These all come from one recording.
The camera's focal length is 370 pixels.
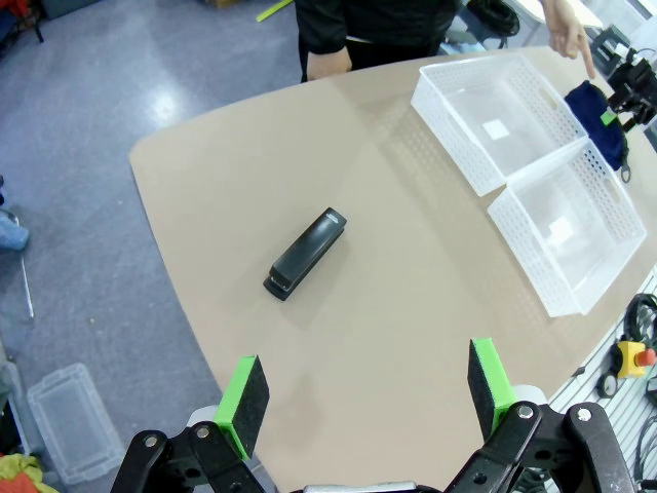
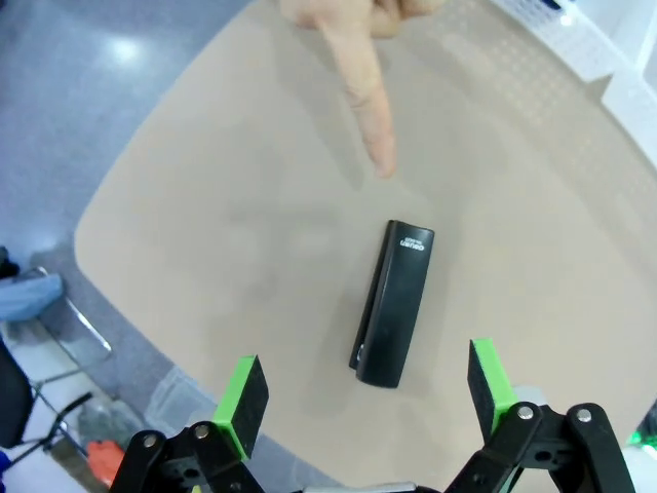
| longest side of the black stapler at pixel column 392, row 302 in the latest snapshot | 109 mm. |
